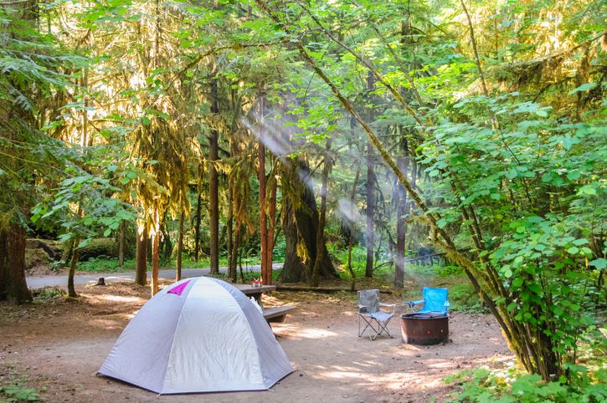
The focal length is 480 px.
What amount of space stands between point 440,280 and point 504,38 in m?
11.4

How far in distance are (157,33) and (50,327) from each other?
6060 mm

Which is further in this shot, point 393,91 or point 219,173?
point 219,173

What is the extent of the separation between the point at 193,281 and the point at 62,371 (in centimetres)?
205

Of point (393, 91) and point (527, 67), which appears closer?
point (393, 91)

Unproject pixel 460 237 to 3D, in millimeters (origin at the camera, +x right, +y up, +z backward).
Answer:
(1750, -405, -5332)

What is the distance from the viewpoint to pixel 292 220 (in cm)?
1620

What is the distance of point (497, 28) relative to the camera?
7508mm

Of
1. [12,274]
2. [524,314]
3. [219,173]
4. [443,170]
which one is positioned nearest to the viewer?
[524,314]

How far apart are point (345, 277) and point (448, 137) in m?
14.3

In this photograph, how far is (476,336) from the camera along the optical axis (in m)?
9.09

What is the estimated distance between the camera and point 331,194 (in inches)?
683

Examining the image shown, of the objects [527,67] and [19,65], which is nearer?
[19,65]

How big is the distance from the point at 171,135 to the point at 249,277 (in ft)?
25.0

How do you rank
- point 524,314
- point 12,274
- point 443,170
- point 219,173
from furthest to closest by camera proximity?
point 219,173, point 12,274, point 443,170, point 524,314

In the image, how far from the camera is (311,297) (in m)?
14.0

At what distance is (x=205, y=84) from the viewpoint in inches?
589

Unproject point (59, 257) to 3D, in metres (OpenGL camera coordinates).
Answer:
(-9.91, -2.29, -19.45)

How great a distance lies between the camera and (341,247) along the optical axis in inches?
993

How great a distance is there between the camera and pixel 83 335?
8.77 metres

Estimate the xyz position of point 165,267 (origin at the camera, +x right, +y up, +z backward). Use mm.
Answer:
(-6408, -3049, -22250)

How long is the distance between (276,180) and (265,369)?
729cm

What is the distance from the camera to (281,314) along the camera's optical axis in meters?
9.22
